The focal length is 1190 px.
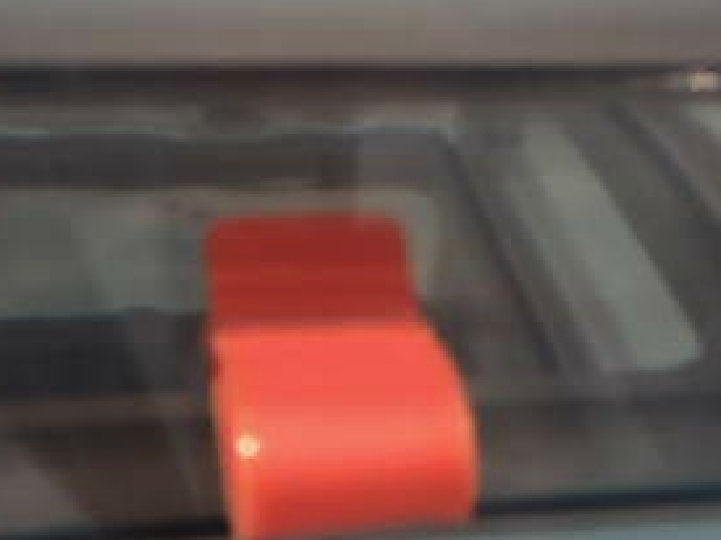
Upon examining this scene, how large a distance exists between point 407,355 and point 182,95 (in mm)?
26

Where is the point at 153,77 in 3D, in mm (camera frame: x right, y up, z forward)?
(-15, 14, 88)

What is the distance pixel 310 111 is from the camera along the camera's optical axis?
91mm

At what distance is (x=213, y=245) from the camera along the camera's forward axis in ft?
0.313

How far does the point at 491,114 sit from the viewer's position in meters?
0.093

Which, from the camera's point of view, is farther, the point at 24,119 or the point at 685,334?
the point at 685,334

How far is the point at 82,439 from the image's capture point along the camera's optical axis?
0.105 meters

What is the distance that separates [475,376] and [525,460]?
0.012m

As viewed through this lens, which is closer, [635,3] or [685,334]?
[635,3]

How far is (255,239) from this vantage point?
9.6 centimetres

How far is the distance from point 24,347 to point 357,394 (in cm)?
2.9

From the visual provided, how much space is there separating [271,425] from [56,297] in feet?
0.075

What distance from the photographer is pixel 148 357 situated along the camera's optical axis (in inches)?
3.96

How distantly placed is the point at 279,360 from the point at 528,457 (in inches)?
1.40

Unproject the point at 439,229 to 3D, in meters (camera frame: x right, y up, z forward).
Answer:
(0.007, 0.003, 0.101)

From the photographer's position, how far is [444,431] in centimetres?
8.8

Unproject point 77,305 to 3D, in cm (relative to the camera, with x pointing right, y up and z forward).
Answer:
(-2.3, -0.3, 9.7)

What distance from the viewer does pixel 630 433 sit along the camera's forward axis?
0.384ft

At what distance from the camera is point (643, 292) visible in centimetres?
10.7

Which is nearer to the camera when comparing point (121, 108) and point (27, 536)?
point (121, 108)
